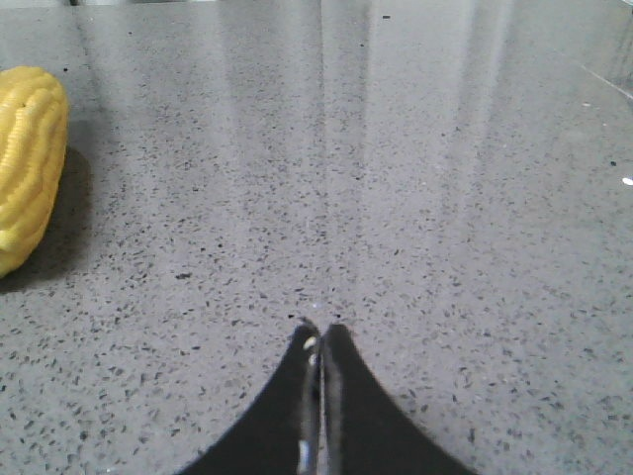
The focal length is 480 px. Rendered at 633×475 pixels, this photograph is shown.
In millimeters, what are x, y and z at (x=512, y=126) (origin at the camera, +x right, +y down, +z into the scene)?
(122, -64, 308)

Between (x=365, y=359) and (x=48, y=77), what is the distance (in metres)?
0.24

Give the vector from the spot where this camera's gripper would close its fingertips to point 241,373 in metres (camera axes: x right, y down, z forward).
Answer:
(-0.027, 0.017, 0.043)

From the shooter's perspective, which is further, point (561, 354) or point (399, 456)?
point (561, 354)

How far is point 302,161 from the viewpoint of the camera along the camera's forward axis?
0.27 meters

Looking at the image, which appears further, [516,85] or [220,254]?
[516,85]

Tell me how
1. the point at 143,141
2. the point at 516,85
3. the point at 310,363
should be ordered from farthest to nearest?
the point at 516,85, the point at 143,141, the point at 310,363

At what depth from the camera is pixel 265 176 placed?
261 millimetres

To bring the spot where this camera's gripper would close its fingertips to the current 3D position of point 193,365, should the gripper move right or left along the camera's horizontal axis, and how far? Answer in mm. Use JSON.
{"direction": "left", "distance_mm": 43}

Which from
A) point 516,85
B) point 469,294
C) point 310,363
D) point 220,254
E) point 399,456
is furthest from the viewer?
point 516,85

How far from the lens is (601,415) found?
0.15 metres

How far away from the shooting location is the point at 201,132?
0.30 meters

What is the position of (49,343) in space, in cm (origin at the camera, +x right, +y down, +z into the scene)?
(-9.4, 4.1, 17.1)

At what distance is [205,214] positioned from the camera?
23.3 centimetres

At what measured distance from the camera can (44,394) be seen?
0.507 feet

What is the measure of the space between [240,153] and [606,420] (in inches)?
8.42

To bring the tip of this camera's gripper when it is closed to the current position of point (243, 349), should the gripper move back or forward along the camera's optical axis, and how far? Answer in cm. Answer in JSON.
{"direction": "forward", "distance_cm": 5.1}

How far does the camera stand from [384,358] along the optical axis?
165 mm

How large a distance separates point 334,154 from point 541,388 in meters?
0.17

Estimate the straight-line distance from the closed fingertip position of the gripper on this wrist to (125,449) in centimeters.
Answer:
6.9

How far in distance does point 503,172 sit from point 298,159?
4.44 inches

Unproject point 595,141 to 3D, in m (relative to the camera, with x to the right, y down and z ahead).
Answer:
(0.164, -0.051, 0.291)

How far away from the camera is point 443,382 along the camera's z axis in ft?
0.52

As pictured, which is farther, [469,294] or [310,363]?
[469,294]

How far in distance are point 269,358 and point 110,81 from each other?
0.977 feet

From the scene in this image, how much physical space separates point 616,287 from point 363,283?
0.10 m

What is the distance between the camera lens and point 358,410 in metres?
0.08
